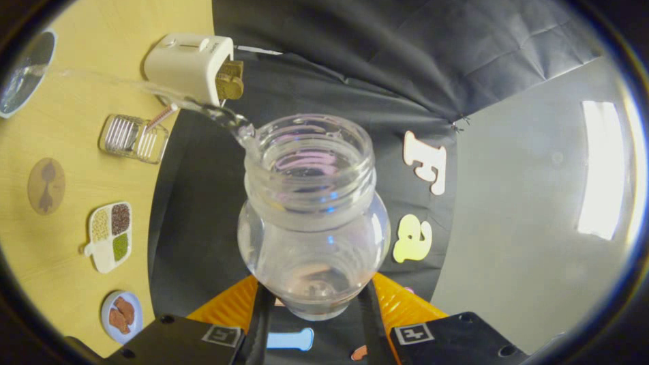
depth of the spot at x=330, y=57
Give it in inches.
34 in
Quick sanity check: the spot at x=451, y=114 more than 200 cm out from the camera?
no
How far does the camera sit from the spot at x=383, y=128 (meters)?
1.01 m
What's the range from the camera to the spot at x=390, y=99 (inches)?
42 in
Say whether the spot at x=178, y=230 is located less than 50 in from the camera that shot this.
yes
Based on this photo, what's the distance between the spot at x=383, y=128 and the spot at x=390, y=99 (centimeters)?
21 cm
